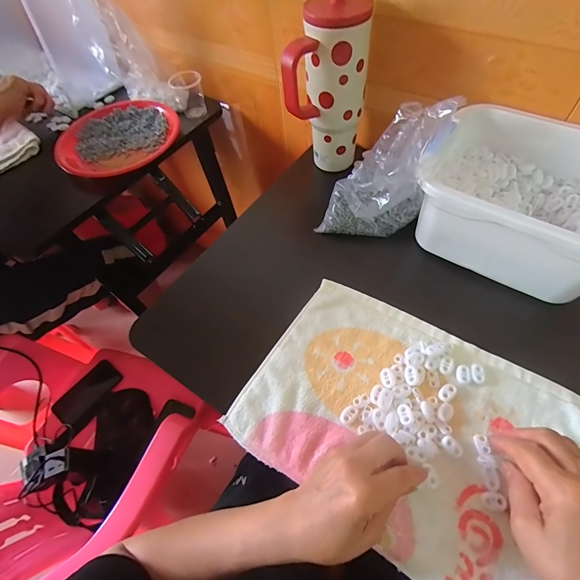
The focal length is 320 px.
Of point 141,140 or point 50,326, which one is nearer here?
point 141,140

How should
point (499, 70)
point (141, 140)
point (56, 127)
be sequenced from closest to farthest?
point (499, 70), point (141, 140), point (56, 127)

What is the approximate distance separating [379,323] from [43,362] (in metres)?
0.850

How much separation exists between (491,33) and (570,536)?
50.6cm

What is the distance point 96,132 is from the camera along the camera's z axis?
686mm

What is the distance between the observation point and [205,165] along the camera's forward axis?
836 millimetres

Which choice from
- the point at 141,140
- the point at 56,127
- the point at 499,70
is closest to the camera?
the point at 499,70

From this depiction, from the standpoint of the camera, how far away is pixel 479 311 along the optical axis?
18.14 inches

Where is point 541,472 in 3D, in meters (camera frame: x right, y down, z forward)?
(0.188, 0.137, 0.226)

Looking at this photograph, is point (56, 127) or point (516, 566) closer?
point (516, 566)

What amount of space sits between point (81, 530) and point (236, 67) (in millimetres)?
1006

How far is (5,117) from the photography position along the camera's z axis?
674mm

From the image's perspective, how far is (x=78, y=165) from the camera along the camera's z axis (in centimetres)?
66.9

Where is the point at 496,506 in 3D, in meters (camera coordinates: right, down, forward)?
(0.189, 0.199, 0.278)

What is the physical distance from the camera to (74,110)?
0.771 m

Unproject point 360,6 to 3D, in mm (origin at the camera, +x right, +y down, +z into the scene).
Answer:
(88, -345, 398)

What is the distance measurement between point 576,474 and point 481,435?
3.68 inches

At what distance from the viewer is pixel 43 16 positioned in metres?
0.653

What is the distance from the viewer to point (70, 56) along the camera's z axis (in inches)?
29.00

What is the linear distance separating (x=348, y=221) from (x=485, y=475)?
13.52 inches

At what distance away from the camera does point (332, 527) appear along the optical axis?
246mm

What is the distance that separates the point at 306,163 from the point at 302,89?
0.119 m

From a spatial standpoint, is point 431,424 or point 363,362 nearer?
point 431,424
